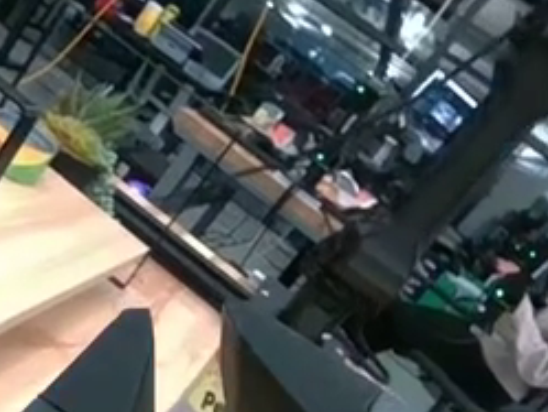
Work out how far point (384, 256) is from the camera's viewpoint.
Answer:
Relative to the camera, point (384, 256) sits at a depth of 735mm.
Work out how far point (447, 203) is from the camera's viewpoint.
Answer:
Relative to the camera, point (447, 203) sits at a depth of 719mm.
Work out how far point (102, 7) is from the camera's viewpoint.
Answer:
Relative to the camera, point (102, 7) sits at a depth of 3697mm.
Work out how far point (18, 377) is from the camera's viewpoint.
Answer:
Relative to the camera, point (18, 377) sits at a depth of 418mm.
